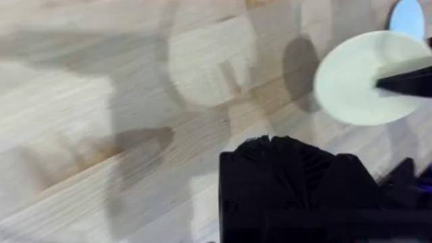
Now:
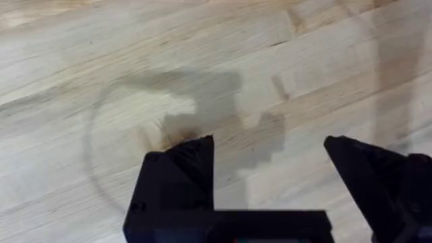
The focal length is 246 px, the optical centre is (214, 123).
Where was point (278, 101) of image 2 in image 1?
[229, 95]
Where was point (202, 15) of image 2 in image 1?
out of view
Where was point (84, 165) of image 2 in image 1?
out of view
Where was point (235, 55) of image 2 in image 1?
[173, 34]
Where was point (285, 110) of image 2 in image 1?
[236, 106]
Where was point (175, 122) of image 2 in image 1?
[87, 134]
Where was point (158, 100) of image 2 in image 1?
[54, 102]
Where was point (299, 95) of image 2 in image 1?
[251, 87]
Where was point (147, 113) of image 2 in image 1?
[34, 124]
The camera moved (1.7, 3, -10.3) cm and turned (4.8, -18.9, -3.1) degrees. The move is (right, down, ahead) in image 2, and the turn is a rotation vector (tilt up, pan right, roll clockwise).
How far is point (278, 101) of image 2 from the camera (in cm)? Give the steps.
In image 1: (229, 95)
Lens distortion: small
Corrected for the turn = (229, 95) rotated by (-4.8, 18.9, 3.1) degrees = (316, 118)
Parallax in x = 316 - 278 = 38 px
Pixels from centre = 316 - 214 = 102 px
Depth = (focal length · move right - pixels from centre · move ahead) / parallax = (246 · 1.7 - 102 · (-10.3)) / 38 = (418.2 - (-1050.6)) / 38 = 1468.8 / 38 = 38.7 cm
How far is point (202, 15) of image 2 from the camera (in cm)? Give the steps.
In image 1: out of view, so can't triangulate
Depth by eye ≈ 36.8 cm
